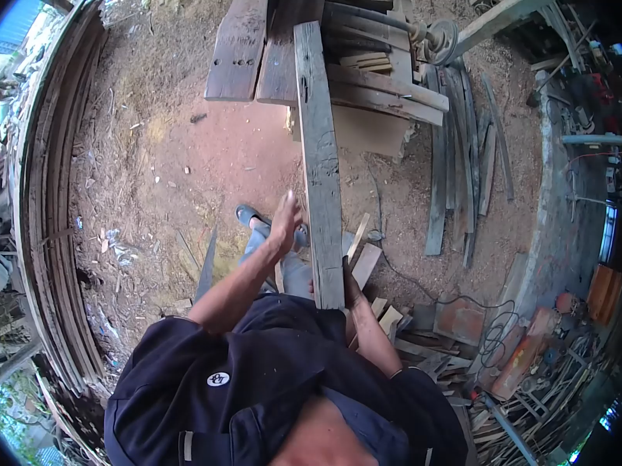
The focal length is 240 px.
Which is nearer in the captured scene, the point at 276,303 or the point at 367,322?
the point at 367,322

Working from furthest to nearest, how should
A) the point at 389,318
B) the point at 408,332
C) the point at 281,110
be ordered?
the point at 408,332 > the point at 389,318 > the point at 281,110

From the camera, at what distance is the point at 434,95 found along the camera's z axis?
24.84 inches

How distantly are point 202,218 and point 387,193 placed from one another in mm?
1111

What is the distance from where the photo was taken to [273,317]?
533mm

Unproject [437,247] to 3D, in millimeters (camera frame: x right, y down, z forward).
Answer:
(857, 99, 1464)

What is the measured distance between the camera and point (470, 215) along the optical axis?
1350mm

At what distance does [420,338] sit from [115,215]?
2.403 metres

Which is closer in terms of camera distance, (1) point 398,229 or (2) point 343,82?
(2) point 343,82

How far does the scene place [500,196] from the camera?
1.455 metres

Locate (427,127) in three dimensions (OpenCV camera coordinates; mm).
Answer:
(758, -678, 1311)

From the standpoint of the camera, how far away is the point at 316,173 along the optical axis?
1.696 ft

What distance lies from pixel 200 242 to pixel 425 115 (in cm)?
135.6

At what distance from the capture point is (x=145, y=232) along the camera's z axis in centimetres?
130.5

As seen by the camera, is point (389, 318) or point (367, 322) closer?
point (367, 322)

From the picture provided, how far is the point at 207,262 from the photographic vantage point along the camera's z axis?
128.5cm

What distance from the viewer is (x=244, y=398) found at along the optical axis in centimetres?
17.9

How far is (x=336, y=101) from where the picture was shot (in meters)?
0.654

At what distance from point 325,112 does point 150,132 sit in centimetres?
134.1

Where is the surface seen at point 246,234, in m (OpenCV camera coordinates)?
(-0.375, 0.012, 1.357)

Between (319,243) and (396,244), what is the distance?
3.540 ft

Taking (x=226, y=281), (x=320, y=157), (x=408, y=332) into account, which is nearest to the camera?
(x=226, y=281)

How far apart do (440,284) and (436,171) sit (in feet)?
2.598
